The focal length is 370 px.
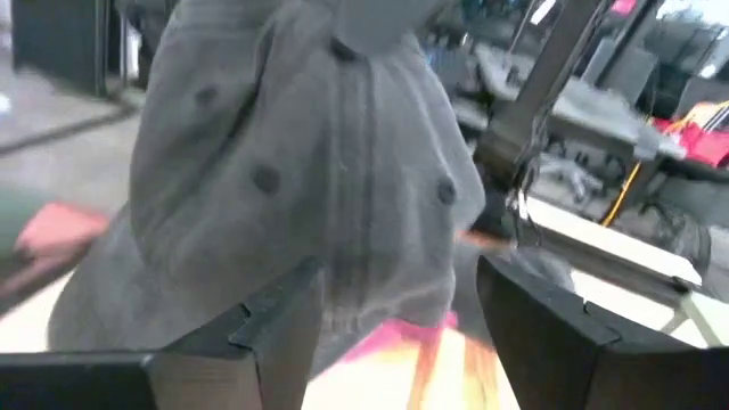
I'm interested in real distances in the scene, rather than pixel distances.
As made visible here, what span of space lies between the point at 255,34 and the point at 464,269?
1.191 feet

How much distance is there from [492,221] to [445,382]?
289mm

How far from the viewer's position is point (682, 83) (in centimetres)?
284.3

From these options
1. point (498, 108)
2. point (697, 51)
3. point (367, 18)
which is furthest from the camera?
point (697, 51)

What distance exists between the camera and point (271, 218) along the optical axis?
0.118 metres

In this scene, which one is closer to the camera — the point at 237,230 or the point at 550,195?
the point at 237,230

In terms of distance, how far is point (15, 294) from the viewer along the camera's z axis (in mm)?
295

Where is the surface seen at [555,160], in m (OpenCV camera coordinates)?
(1.703, -0.425, 3.414)

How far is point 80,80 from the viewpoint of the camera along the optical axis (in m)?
2.360

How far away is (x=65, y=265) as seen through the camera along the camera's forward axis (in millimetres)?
332

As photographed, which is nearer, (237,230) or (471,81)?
(237,230)

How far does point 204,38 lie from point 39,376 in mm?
113

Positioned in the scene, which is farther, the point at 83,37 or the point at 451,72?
the point at 83,37

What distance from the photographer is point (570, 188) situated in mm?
3270

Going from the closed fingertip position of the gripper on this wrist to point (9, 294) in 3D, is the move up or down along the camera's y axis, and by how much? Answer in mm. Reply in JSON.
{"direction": "down", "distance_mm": 52}

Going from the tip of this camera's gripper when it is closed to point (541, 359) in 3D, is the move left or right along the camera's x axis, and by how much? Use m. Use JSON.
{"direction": "right", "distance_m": 0.023}

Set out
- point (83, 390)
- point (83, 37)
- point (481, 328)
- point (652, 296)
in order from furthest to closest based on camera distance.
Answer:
point (83, 37)
point (652, 296)
point (481, 328)
point (83, 390)

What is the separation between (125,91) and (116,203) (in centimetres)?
127.0

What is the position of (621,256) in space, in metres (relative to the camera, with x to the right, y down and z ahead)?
(0.420, 0.086, 0.616)

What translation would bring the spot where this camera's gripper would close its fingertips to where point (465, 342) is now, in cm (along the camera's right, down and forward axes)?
(8.8, 12.6, 28.0)

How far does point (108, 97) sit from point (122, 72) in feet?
0.746

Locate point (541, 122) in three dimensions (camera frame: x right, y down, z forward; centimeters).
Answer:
(22.4, -11.0, 48.6)

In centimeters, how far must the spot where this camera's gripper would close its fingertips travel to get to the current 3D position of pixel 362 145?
3.9

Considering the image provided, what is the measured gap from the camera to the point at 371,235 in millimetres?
116

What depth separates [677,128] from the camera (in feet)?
6.754

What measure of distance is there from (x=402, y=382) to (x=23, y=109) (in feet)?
8.822

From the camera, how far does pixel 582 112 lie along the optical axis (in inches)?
34.18
